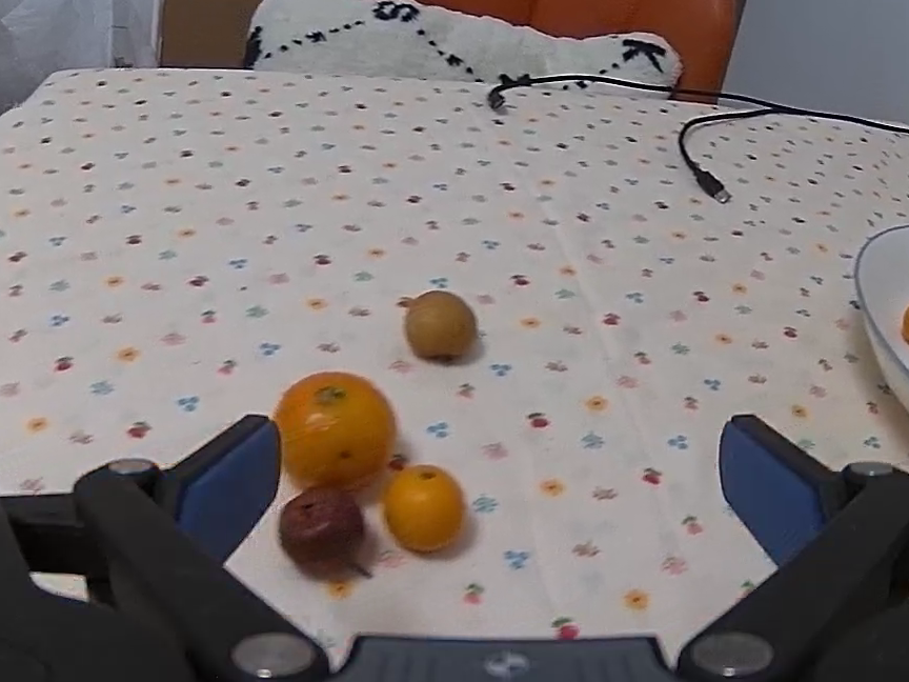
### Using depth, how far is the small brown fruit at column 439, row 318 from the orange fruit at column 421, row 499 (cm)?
8.7 centimeters

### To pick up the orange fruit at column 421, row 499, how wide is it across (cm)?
2.4 centimeters

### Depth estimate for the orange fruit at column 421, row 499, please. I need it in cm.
21.9 centimeters

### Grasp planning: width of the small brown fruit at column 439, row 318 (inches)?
1.1 inches

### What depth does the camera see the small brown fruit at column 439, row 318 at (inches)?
11.5 inches

